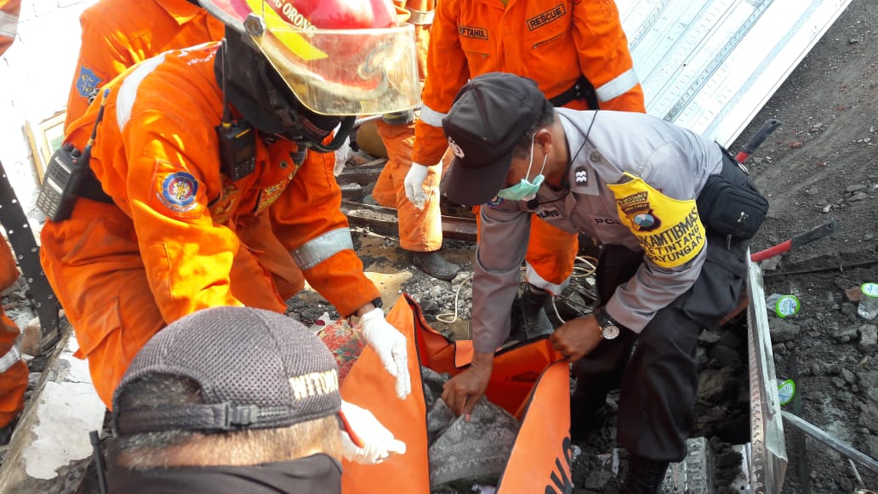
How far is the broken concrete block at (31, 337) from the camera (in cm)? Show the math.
Edge pixels: (35, 317), (32, 356)
Actual size ≈ 23.5 cm
Size in the image = sqrt((35 - 32)^2 + (356 - 317)^2) = 39 px
Focal length ≈ 620 px
Distance = focal length * actual size / size in the image = 620 * 23.5 / 39 = 373.6 cm
